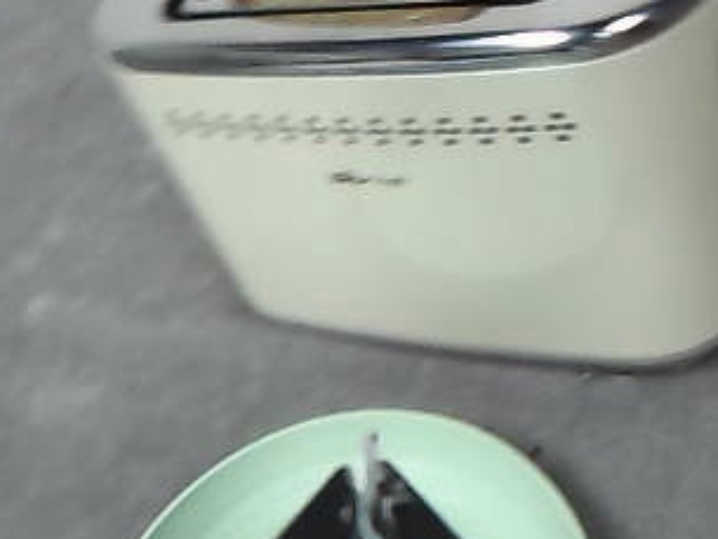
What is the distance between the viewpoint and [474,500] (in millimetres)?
425

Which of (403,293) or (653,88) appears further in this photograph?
(403,293)

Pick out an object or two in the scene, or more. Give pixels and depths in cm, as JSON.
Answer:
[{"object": "plate", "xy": [502, 516], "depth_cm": 41.4}]

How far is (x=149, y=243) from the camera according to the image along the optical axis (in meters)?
0.623

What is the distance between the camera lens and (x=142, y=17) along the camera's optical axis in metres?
0.422

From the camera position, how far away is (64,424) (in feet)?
1.764

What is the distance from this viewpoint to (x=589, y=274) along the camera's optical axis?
400 mm

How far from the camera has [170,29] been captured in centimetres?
40.8

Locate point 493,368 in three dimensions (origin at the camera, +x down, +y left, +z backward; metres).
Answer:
(0.045, -0.061, -0.479)

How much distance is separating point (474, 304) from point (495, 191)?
0.071 m

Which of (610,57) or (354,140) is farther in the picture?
(354,140)

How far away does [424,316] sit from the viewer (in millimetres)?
462

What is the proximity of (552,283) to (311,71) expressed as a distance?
12.4cm

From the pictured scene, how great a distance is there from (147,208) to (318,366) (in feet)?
0.641

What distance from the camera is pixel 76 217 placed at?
0.664m

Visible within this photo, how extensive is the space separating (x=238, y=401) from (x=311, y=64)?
0.197 m

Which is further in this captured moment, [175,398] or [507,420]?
[175,398]

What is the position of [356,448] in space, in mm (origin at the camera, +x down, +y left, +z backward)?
(76, 1, -449)
